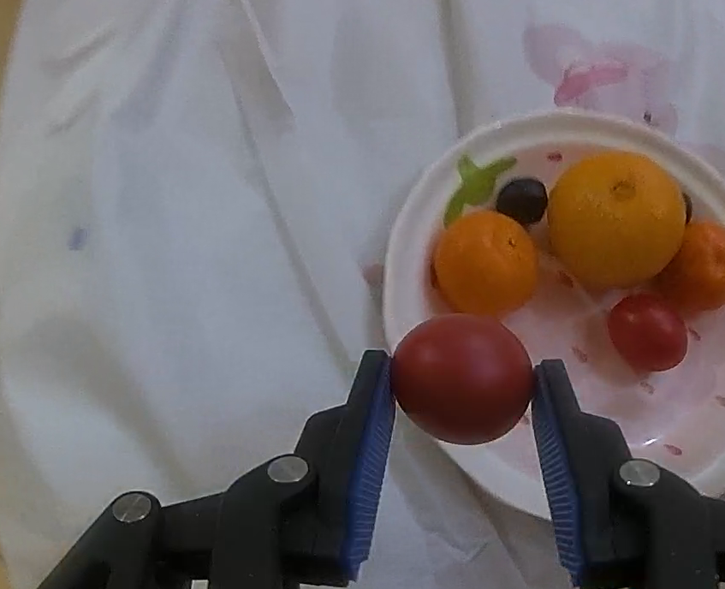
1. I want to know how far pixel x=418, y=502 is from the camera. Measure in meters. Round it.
approx. 0.19 m
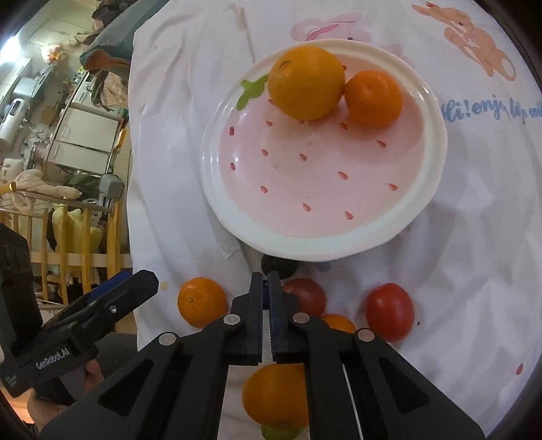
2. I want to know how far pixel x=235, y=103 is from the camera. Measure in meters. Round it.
approx. 0.18 m
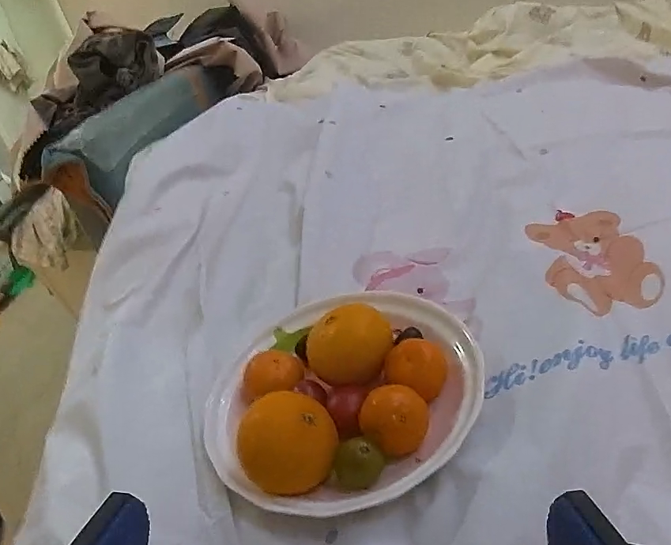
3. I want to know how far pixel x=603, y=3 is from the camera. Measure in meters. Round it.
approx. 1.37 m
